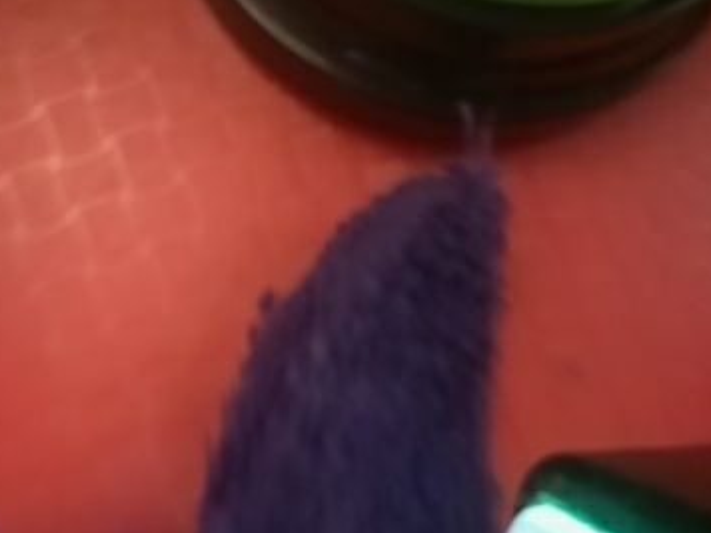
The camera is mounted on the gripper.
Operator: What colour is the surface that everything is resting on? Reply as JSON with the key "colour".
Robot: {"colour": "red"}
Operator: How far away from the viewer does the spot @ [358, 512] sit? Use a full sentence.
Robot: From the viewpoint of this photo, the spot @ [358, 512] is 7.8 cm away.
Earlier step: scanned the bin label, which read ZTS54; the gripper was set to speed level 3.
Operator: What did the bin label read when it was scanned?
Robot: ZTS54
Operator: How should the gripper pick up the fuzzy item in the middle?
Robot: Grip it gently around its wider part.
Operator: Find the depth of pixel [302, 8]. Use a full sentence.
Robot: Pixel [302, 8] appears at a camera distance of 8.8 cm.
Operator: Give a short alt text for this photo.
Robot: Blurry close-up of a fuzzy purple item on red
